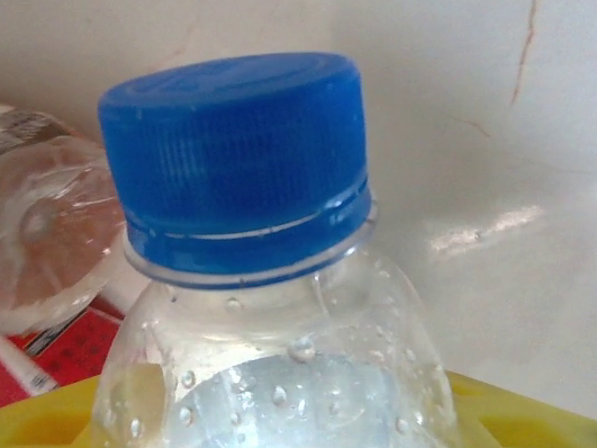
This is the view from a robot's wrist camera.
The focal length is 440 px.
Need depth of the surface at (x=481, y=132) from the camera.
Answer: 110 mm
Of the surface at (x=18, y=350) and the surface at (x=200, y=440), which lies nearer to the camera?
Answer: The surface at (x=200, y=440)
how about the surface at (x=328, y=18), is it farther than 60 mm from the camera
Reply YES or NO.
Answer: YES
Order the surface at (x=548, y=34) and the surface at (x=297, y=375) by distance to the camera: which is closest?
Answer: The surface at (x=297, y=375)
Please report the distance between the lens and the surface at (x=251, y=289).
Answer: 68 mm
